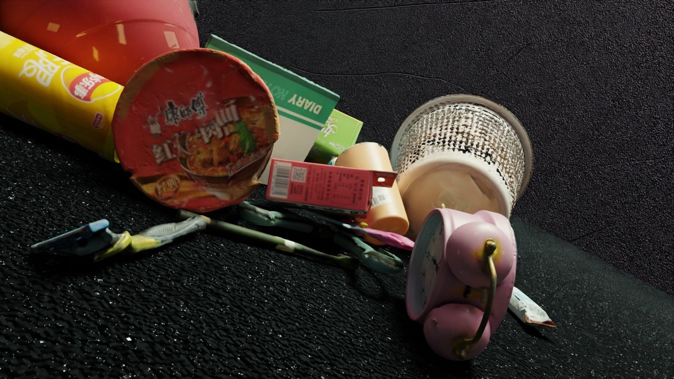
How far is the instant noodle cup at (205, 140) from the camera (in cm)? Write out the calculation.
Edges: (111, 130), (278, 130)
True span across the line of sight ≈ 15.6 cm
Span in the image = 278 − 111 = 167 px
Focal length ≈ 480 px
Depth = focal length × true span / span in the image = 480 × 15.6 / 167 = 44.8 cm
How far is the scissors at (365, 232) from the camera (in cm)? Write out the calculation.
Edges: (310, 214), (414, 244)
True span across the line of sight ≈ 11.5 cm
Span in the image = √((414 − 310)² + (244 − 214)²) = 108 px
Depth = focal length × true span / span in the image = 480 × 11.5 / 108 = 51.1 cm
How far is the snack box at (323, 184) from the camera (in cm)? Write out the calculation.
Edges: (269, 172), (392, 185)
True span across the line of sight ≈ 13.4 cm
Span in the image = √((392 − 269)² + (185 − 172)²) = 124 px
Depth = focal length × true span / span in the image = 480 × 13.4 / 124 = 51.9 cm
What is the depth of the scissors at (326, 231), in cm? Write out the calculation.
Edges: (237, 204), (403, 267)
True span across the line of sight ≈ 17.8 cm
Span in the image = √((403 − 237)² + (267 − 204)²) = 178 px
Depth = focal length × true span / span in the image = 480 × 17.8 / 178 = 48.0 cm
